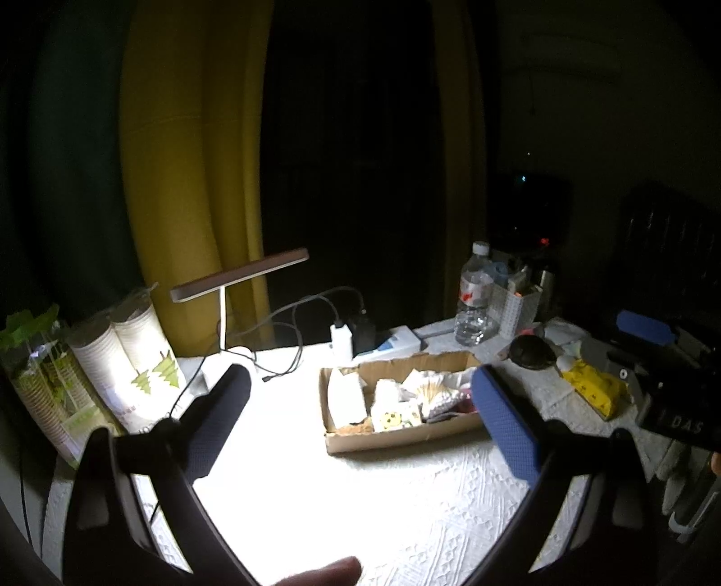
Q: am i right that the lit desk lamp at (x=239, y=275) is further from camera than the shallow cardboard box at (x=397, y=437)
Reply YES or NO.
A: NO
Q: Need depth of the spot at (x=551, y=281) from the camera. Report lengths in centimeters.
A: About 56 centimeters
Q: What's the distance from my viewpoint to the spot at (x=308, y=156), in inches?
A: About 26 inches
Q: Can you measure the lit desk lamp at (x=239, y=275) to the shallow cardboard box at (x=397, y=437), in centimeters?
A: About 28 centimeters
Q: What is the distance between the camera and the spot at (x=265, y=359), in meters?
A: About 0.52 meters
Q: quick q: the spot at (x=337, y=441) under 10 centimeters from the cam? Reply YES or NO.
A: NO
